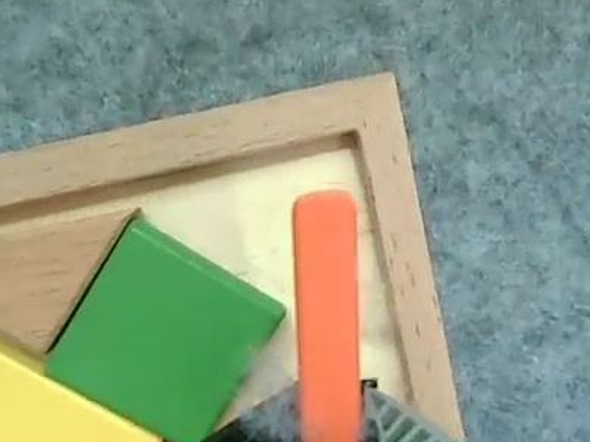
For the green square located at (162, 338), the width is 34 millimetres.
